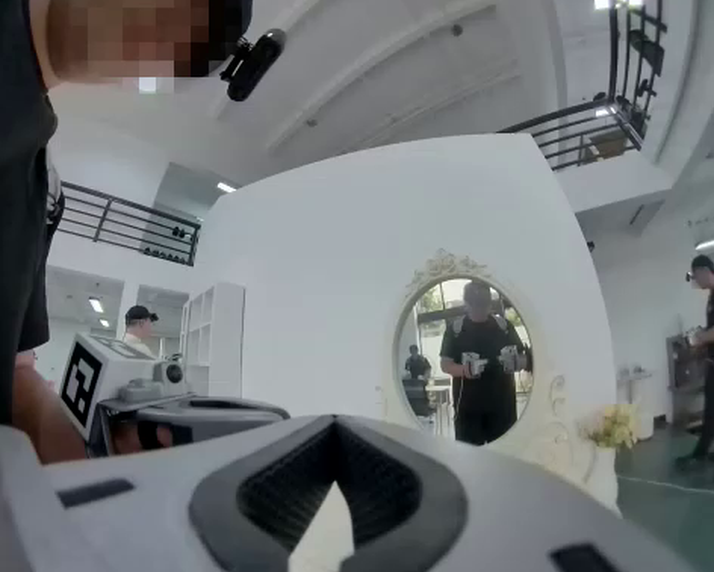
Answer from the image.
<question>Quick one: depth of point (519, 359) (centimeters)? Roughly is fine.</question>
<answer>It's 59 centimeters away.</answer>
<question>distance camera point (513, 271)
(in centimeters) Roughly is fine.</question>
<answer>The depth is 66 centimeters.</answer>
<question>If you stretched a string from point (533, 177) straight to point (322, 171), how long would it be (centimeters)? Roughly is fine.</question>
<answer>About 120 centimeters apart.</answer>
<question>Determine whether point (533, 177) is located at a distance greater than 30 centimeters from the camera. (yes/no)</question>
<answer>Yes.</answer>
